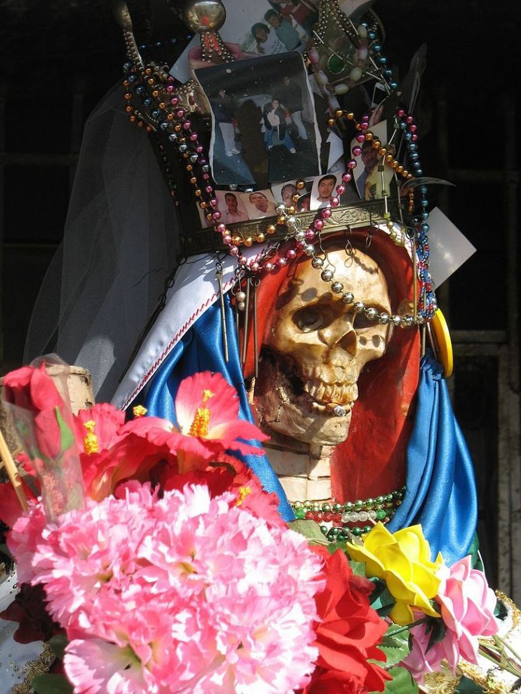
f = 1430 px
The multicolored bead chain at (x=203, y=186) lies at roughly 1.21 m from the camera.
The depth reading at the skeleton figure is 1.21 m.
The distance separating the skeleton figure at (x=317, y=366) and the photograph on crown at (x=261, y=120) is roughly 0.21 m.
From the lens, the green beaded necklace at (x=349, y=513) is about 1.27 m away.
